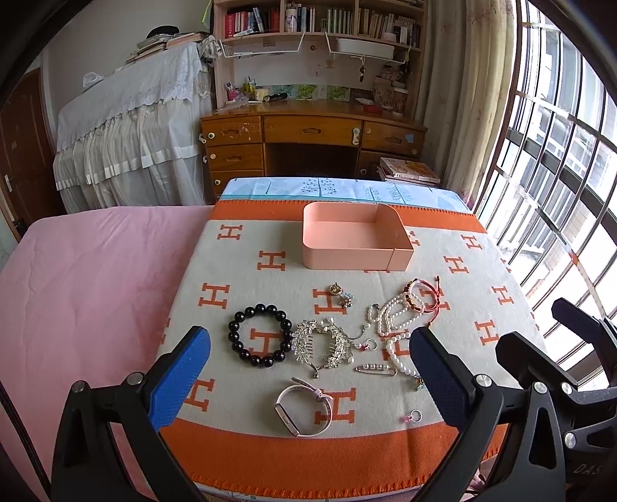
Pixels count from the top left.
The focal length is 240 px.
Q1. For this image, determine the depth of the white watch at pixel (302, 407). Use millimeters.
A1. 236 mm

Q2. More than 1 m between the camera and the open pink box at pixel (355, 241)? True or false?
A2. False

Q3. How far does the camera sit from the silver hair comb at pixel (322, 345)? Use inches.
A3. 11.6 in

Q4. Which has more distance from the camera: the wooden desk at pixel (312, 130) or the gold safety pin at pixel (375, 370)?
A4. The wooden desk

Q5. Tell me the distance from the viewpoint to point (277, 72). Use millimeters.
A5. 1204 mm

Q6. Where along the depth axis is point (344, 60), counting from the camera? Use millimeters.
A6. 1119 mm

